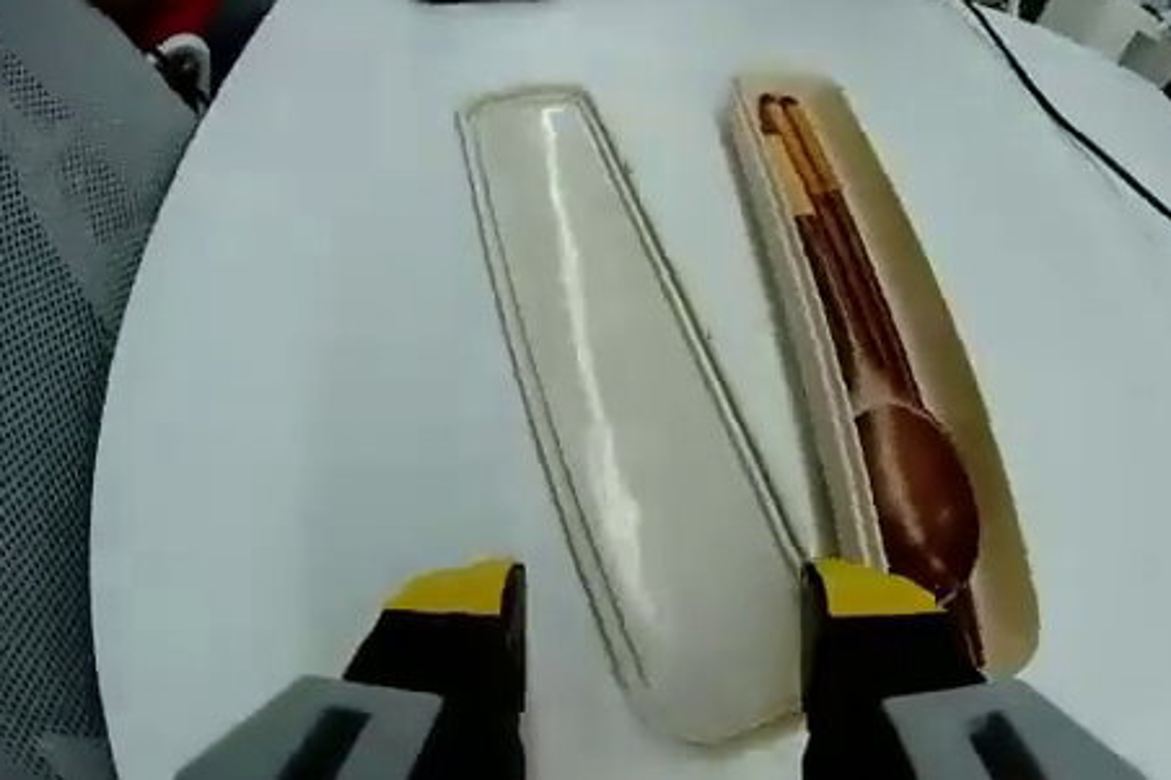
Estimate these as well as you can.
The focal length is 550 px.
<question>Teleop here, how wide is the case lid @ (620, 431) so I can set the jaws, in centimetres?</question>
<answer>Maybe 5.7 centimetres.</answer>
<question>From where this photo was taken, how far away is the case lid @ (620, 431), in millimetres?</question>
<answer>It's roughly 147 millimetres from the lens.</answer>
